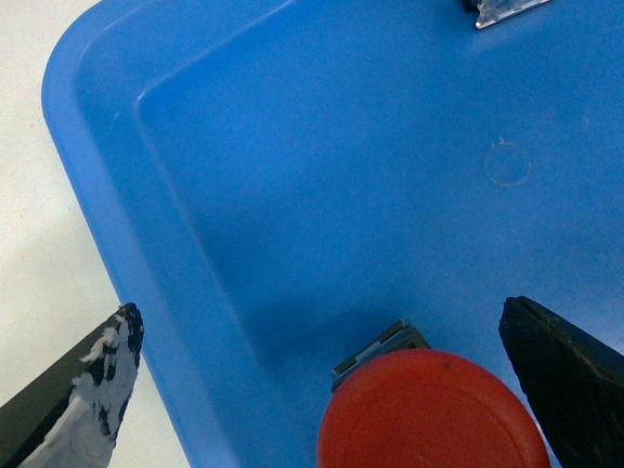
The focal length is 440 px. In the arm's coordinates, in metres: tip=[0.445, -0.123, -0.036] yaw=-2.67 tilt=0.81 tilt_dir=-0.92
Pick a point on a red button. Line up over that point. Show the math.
Red button: pixel (425, 411)
Going straight down, the gripper lands at: (341, 323)
Offset right in the image ≈ 0.018 m
Offset up in the image ≈ -0.016 m
Image right, in the arm's axes = (cos(yaw), sin(yaw)) = (cos(-2.67), sin(-2.67)) = (-0.891, -0.454)
Image up, in the arm's axes = (-sin(yaw), cos(yaw)) = (0.454, -0.891)
Move = offset right × image right + offset up × image up = 0.018 × (-0.891, -0.454) + (-0.016) × (0.454, -0.891) = (-0.023, 0.006) m
Target = tip + move = (0.445, -0.123) + (-0.023, 0.006) = (0.422, -0.117) m
Distance to move = √((-0.023)² + 0.006²) = 0.024 m
Lined up already (within 0.02 m)? 0.024 ≥ 0.02, so no
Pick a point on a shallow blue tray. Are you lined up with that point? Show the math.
Shallow blue tray: pixel (256, 142)
Going straight down, the gripper lands at: (341, 323)
Offset right in the image ≈ -0.029 m
Offset up in the image ≈ 0.068 m
Image right, in the arm's axes = (cos(yaw), sin(yaw)) = (cos(-2.67), sin(-2.67)) = (-0.891, -0.454)
Image up, in the arm's axes = (-sin(yaw), cos(yaw)) = (0.454, -0.891)
Move = offset right × image right + offset up × image up = -0.029 × (-0.891, -0.454) + 0.068 × (0.454, -0.891) = (0.057, -0.047) m
Target = tip + move = (0.445, -0.123) + (0.057, -0.047) = (0.502, -0.170) m
Distance to move = √(0.057² + (-0.047)²) = 0.074 m
Lined up (within 0.02 m)? 0.074 ≥ 0.02, so no
